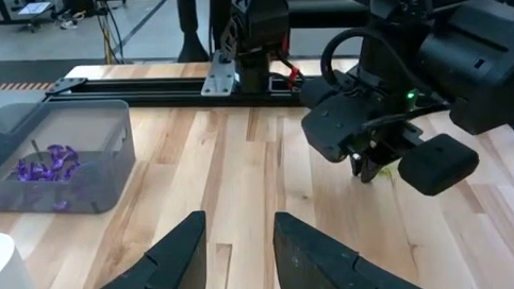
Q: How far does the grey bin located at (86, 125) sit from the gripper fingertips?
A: 43.3 centimeters.
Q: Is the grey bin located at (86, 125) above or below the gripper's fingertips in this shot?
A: Above.
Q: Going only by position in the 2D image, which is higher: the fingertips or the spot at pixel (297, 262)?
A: The fingertips.
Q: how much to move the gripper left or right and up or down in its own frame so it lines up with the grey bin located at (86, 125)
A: 18.7 centimeters left and 5.8 centimeters down.
